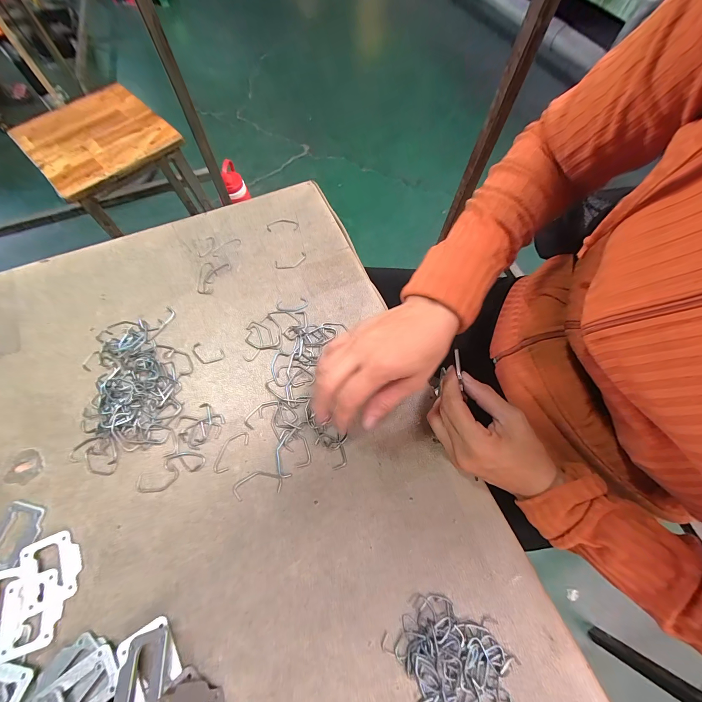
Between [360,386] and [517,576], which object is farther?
[517,576]

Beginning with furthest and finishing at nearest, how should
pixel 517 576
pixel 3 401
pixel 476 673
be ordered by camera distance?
pixel 3 401 > pixel 517 576 > pixel 476 673

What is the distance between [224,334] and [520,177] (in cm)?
33.2

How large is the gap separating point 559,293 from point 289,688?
0.425 m

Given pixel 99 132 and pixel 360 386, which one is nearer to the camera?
pixel 360 386

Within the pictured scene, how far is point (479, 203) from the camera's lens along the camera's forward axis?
0.277 m

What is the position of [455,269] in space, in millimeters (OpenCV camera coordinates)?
(86, -67, 248)

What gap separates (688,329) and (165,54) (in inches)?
39.20

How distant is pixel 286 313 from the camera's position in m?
0.352

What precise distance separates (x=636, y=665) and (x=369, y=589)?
1.056 metres

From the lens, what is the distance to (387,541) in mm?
268

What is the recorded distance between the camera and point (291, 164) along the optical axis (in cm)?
163.3

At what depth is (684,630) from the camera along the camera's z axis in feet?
0.689

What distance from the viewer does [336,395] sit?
0.241 metres

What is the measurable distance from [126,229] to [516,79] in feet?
5.327

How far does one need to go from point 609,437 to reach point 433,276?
0.215m

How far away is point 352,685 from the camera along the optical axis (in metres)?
0.231

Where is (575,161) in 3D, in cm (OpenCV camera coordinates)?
(18.8, -15.9, 25.2)

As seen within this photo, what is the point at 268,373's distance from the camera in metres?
0.324

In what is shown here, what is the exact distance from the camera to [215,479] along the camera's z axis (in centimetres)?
28.5

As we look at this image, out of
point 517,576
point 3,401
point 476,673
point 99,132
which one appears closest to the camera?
point 476,673

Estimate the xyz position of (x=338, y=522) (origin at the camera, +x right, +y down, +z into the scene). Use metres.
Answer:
(-0.012, 0.155, 0.273)

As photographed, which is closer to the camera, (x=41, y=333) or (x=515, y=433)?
(x=515, y=433)
